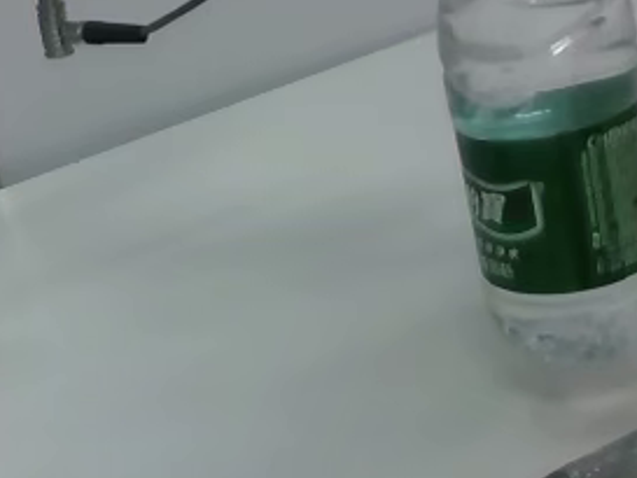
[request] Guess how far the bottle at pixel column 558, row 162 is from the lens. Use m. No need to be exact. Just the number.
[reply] 0.43
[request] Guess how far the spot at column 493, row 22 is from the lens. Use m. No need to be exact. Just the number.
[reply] 0.43
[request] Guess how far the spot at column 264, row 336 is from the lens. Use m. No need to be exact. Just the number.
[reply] 0.60
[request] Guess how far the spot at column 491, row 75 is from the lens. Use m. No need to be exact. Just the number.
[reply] 0.43
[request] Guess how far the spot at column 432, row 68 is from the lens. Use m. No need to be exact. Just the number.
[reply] 0.86
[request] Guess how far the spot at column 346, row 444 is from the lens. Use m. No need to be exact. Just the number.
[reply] 0.51
